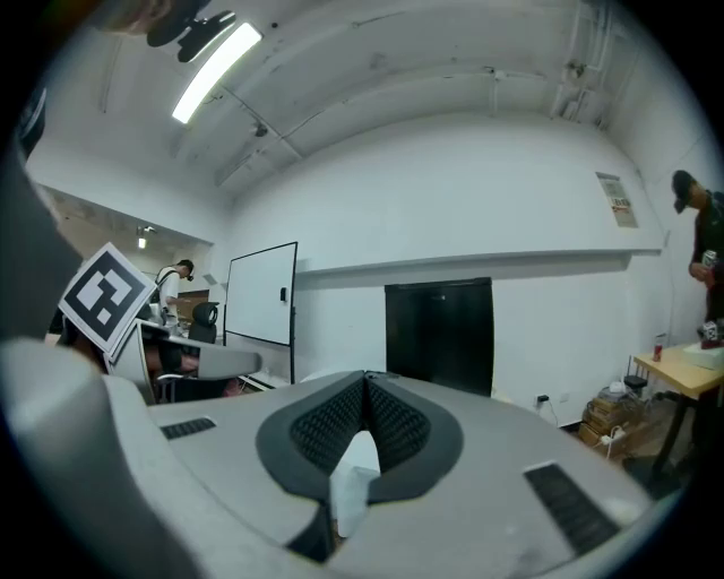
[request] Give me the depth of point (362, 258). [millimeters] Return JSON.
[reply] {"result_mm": 1274}
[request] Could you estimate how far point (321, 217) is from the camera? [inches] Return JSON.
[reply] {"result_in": 59.1}
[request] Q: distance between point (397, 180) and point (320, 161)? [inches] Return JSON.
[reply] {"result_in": 40.7}
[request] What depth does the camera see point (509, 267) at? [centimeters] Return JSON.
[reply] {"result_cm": 97.6}
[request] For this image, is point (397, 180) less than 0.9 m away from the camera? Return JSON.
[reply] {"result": false}
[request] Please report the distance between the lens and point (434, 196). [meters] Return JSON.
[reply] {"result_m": 1.116}
